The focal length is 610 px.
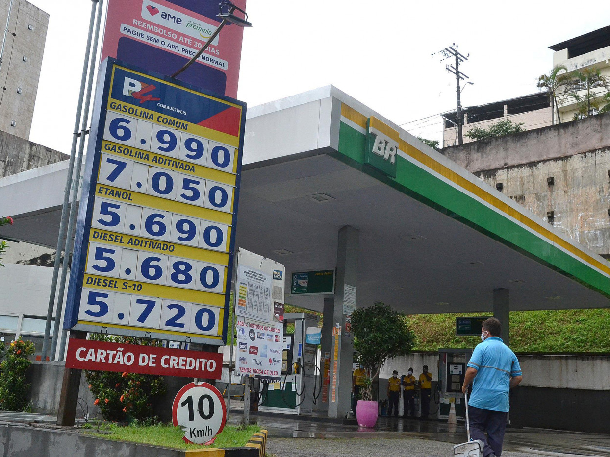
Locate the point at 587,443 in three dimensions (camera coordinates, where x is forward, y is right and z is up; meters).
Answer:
(12.67, 5.86, -4.46)

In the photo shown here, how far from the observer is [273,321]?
8153 mm

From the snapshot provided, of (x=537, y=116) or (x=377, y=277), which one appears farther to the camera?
(x=537, y=116)

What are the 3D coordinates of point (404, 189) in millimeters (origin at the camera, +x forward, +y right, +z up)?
(10719, 1744, 689)

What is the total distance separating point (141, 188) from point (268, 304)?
97.2 inches

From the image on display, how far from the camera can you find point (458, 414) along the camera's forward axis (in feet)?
63.1

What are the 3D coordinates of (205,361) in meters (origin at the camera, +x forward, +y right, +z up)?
(6.65, -1.09, -1.46)

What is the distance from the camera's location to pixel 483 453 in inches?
218

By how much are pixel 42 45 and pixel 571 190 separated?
34774 millimetres

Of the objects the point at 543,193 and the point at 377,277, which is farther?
the point at 543,193

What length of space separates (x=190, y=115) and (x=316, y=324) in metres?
10.1

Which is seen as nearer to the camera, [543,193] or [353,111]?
[353,111]

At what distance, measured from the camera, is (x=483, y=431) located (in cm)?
580

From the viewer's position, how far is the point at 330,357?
597 inches

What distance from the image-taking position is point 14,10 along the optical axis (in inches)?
1531

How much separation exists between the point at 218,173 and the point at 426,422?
502 inches

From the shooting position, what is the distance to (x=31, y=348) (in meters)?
9.42

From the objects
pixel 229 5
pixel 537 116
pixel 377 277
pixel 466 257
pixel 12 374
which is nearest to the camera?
pixel 229 5

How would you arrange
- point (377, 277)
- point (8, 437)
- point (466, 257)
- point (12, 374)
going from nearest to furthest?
point (8, 437)
point (12, 374)
point (466, 257)
point (377, 277)

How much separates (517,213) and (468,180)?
2.32 metres

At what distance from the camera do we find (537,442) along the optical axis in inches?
455

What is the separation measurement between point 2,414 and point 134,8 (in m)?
5.40

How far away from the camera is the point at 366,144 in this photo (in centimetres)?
982
